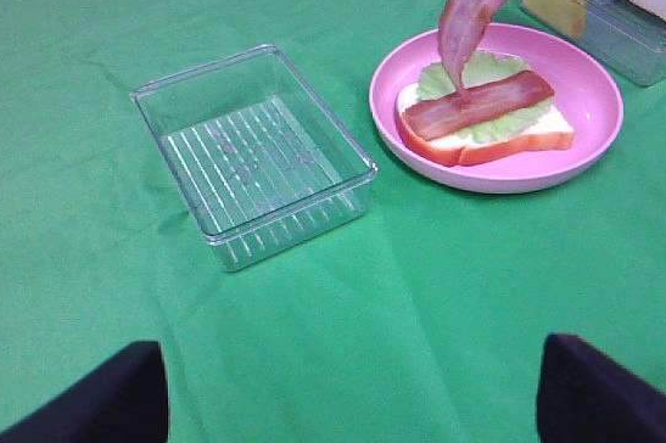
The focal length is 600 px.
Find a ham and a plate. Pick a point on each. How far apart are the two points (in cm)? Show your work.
Ham: at (432, 119), depth ≈ 49.6 cm
Plate: at (589, 101), depth ≈ 52.9 cm
Gap in the image plane ≈ 14.3 cm
Depth gap = 52.9 - 49.6 = 3.3 cm
Straight-line distance = sqrt(gap in the image plane^2 + depth gap^2) = sqrt(14.3^2 + 3.3^2) = 14.7 cm
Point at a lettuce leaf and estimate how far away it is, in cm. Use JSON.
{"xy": [483, 68], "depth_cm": 54.1}
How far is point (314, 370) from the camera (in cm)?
38.6
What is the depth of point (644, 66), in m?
0.552
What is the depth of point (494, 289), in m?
0.422
